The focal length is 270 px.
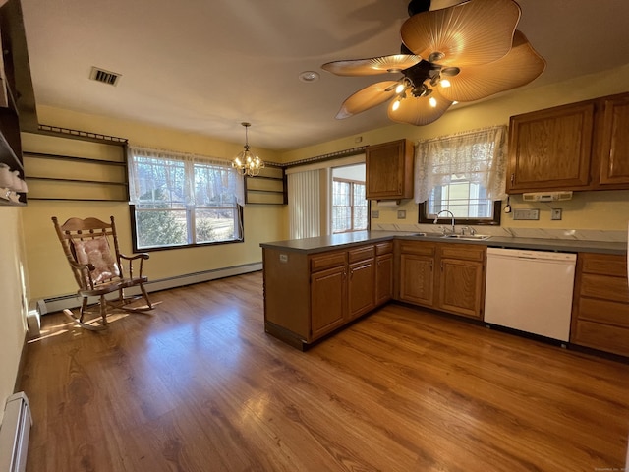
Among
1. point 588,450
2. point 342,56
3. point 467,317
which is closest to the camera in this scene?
point 588,450

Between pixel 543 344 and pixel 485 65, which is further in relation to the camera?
pixel 543 344

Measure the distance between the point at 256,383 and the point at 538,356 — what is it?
2.31 metres

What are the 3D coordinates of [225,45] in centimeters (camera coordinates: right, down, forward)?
(-67, -143, 201)

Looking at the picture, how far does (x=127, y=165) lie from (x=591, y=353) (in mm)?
5458

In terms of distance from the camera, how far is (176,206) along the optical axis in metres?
4.28

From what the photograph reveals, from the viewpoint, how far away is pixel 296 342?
2.40m

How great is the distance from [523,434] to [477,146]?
112 inches

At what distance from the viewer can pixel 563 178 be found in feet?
8.04

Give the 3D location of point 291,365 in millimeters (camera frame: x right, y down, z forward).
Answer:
(-184, 1029, 2125)

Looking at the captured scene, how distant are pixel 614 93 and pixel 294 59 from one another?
113 inches

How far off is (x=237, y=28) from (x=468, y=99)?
1.66 metres

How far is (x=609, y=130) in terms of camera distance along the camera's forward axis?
7.24 feet

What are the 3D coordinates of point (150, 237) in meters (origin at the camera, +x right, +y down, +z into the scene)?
(-2.49, 0.02, 4.06)

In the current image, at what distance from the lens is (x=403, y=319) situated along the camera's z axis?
9.87 ft

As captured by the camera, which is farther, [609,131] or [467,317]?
[467,317]

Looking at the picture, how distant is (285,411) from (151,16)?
2622mm

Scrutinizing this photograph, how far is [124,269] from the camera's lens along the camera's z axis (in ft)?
12.5

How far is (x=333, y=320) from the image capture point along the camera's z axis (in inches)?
101

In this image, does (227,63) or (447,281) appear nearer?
(227,63)

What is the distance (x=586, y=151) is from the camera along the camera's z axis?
2330mm

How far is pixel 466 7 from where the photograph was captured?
1.04 meters

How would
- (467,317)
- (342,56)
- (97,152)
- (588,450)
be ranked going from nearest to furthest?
(588,450)
(342,56)
(467,317)
(97,152)
